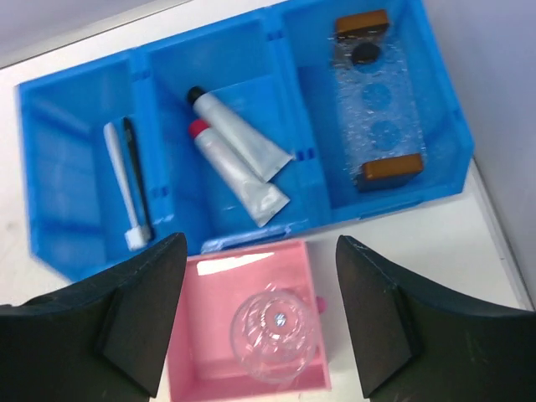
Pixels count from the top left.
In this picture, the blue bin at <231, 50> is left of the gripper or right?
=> left
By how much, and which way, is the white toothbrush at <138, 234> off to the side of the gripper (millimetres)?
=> 162mm to the left
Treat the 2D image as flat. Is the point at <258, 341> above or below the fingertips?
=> below
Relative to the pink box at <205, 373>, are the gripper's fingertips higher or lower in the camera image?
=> higher
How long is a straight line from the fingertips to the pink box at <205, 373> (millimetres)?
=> 323mm
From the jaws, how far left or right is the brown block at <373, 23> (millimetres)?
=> 120mm to the right
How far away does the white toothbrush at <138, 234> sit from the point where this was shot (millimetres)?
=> 425mm
